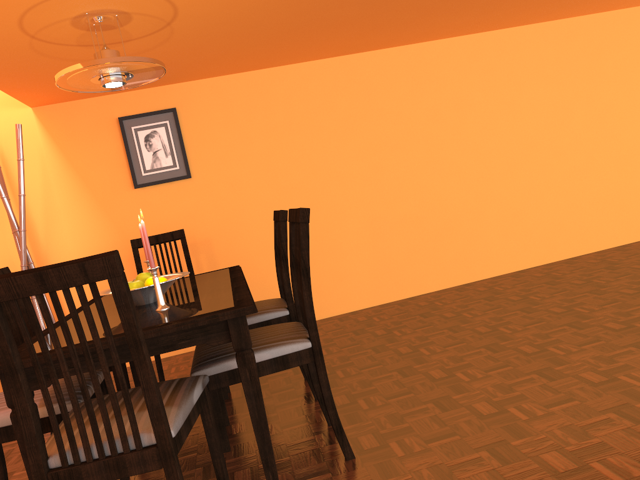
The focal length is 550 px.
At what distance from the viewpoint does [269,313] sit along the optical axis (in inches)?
88.5

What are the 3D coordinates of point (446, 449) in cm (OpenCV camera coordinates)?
(38, 63, 167)

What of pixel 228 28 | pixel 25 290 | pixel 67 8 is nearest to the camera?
pixel 25 290

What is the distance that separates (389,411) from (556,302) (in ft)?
4.74

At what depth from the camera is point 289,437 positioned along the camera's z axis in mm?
1986

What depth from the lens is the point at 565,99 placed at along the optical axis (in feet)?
13.2

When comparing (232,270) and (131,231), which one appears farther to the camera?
(131,231)

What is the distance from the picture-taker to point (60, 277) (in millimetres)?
1077

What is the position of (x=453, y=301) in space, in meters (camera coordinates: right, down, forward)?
(0.84, 0.39, 3.51)

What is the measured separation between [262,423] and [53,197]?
2.57 meters

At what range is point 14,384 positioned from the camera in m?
1.13

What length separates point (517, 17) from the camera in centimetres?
369

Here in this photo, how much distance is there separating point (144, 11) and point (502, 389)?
2.05 meters

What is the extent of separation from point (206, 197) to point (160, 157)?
1.26 feet

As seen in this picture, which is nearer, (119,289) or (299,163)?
(119,289)

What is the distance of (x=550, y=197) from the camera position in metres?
4.05

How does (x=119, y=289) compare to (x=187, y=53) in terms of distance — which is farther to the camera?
(x=187, y=53)

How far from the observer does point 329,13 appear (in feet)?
9.19

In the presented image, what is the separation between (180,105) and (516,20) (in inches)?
91.6

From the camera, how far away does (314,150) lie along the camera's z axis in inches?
147

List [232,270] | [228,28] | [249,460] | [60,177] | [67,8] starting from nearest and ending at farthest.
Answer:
[249,460] < [67,8] < [232,270] < [228,28] < [60,177]

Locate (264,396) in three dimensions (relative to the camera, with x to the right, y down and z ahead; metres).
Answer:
(-0.25, 0.70, 2.48)

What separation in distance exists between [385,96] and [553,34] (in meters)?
1.35
